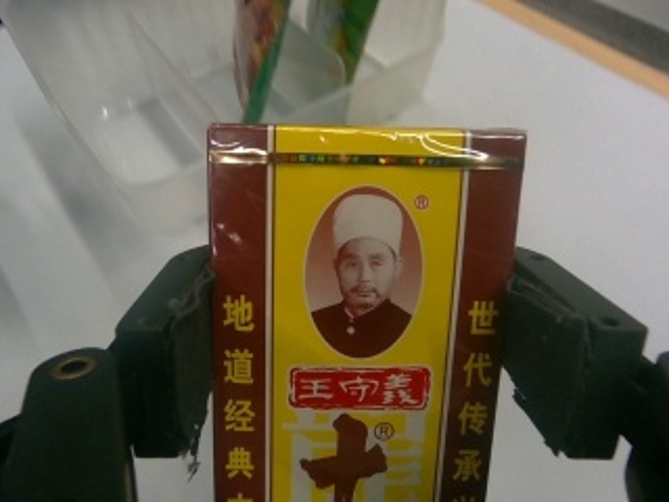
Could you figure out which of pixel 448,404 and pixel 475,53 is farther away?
That would be pixel 475,53.
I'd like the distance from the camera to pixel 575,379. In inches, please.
Approximately 2.8 inches.
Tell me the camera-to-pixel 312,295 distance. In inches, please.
Roughly 3.5 inches from the viewpoint.
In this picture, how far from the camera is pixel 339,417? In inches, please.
Estimated at 3.6 inches.
